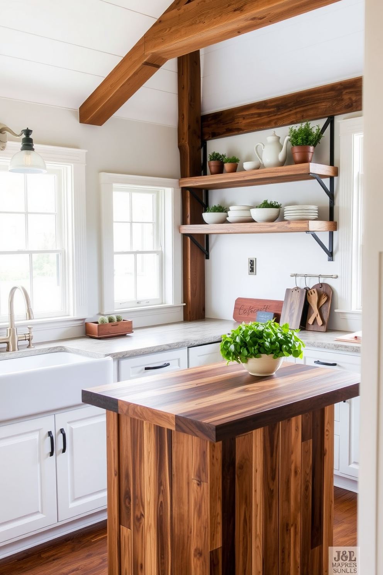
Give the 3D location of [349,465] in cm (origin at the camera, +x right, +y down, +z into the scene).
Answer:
(95, 107, 327)

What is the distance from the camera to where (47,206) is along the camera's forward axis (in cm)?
368

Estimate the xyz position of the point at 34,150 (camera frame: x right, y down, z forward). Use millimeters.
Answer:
(-898, -779, 3117)

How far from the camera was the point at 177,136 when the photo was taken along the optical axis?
4.41 metres

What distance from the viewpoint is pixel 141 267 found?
14.2 feet

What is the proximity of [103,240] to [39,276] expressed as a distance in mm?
519

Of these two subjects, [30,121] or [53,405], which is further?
[30,121]

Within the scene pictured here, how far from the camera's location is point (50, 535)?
2.90 m

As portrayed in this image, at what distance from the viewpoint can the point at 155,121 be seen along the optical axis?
166 inches

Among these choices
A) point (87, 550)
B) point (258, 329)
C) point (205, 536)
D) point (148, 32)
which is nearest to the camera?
point (205, 536)

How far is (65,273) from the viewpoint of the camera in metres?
3.77

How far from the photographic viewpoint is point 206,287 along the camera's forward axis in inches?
182

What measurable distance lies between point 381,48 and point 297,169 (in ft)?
9.28

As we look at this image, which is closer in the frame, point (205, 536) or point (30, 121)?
point (205, 536)

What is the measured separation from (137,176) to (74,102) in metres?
0.70

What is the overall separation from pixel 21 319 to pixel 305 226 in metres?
1.93

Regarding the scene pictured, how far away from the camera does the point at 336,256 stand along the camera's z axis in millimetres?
3746

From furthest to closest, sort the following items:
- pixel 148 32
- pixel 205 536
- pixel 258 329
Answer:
1. pixel 148 32
2. pixel 258 329
3. pixel 205 536

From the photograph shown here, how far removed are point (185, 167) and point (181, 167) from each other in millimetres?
67

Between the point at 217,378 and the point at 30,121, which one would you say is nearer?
the point at 217,378

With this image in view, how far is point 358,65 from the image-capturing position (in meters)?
3.48

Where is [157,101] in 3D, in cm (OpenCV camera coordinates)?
(-26, -141, 416)

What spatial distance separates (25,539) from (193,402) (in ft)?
5.06
